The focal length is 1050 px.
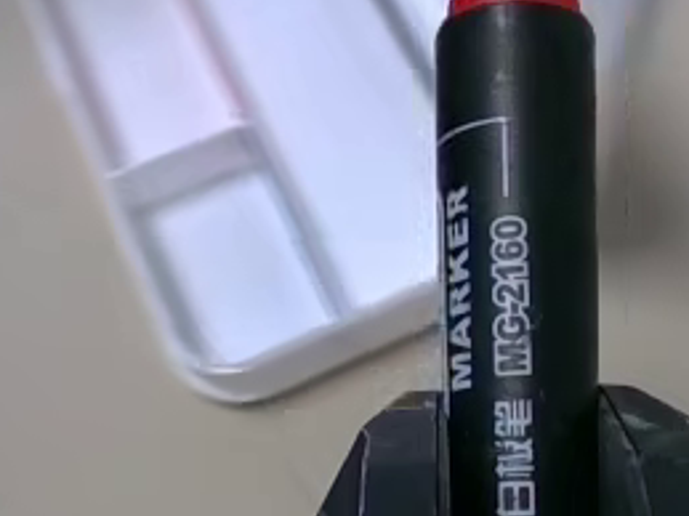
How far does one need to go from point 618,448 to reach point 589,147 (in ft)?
0.101

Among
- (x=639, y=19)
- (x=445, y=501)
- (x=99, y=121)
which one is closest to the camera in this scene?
(x=445, y=501)

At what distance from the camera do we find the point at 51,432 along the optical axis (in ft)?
0.800

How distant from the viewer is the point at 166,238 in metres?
0.261

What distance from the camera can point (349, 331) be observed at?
0.235 m

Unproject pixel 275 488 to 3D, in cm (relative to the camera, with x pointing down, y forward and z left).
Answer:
(5.1, 23.1, 1.5)

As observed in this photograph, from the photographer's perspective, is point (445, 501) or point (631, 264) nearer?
point (445, 501)

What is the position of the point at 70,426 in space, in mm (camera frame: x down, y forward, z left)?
(39, 244, 63)

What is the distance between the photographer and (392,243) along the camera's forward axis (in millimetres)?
251

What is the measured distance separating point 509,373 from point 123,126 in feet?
0.649

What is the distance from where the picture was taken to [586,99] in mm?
107

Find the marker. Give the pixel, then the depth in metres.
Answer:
(514, 371), 0.100 metres

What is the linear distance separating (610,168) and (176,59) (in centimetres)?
11.7

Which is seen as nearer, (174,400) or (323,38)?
(174,400)

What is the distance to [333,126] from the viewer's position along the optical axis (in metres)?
0.269

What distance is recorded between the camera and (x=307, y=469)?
232 mm

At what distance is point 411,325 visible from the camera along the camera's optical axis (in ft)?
0.792

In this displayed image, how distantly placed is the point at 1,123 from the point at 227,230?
0.073 m
